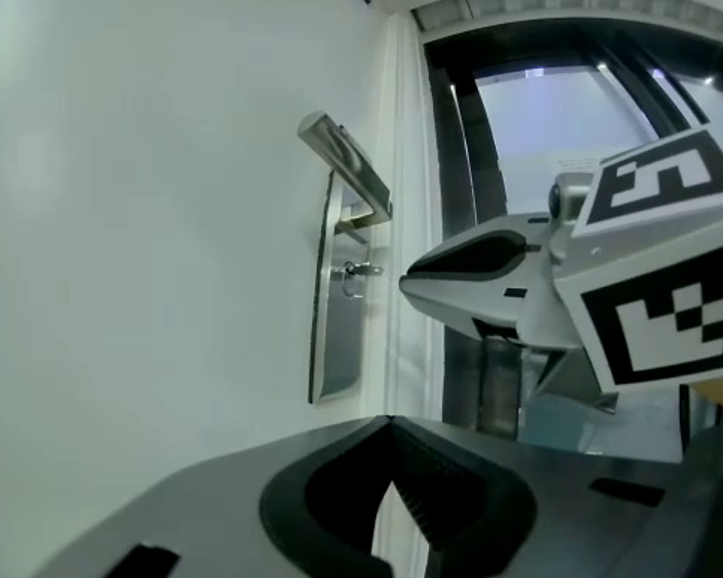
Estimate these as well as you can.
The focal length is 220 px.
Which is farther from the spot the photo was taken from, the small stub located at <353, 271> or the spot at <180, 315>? I'd go with the small stub located at <353, 271>.
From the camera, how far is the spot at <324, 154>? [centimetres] That's 15.9 centimetres.
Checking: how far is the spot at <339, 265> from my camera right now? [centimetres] The spot at <339, 265> sits about 24.0 centimetres away.
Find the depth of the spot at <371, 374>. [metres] Its depth is about 0.266 metres.
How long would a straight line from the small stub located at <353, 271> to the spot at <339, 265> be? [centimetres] Approximately 2.2 centimetres.
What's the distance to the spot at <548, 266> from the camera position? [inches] Estimated at 3.5 inches.
